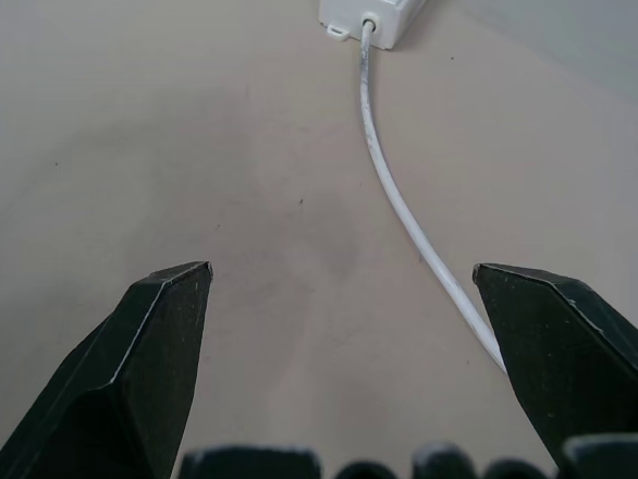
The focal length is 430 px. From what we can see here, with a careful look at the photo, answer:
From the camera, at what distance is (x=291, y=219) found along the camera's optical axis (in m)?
0.23

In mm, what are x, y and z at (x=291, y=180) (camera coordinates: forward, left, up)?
(237, 15, 33)

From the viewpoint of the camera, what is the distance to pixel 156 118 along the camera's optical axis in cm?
24.7

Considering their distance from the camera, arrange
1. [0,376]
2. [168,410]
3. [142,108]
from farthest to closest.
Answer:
[142,108], [0,376], [168,410]

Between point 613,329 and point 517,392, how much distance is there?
0.03 meters

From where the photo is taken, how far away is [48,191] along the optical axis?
21.4cm

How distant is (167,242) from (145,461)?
0.16 metres

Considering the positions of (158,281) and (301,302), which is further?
(301,302)

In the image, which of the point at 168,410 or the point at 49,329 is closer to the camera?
the point at 168,410

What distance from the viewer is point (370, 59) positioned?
28.6 centimetres

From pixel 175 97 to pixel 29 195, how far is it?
0.10 meters

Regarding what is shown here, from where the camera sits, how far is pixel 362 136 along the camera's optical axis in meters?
0.26

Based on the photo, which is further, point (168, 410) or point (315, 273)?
point (315, 273)

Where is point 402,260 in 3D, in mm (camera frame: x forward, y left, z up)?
(220, -42, -11)

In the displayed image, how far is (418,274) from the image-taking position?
21.7cm

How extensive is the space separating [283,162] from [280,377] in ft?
0.39

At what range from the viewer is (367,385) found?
18.8cm

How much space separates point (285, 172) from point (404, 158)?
7.0cm

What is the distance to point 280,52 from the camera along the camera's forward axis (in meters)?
0.29

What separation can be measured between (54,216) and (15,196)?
0.079 feet

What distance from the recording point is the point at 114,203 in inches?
8.51

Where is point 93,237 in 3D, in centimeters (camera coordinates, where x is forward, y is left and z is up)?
(20.5, 11.0, 0.1)

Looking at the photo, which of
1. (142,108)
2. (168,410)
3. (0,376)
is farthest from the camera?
(142,108)
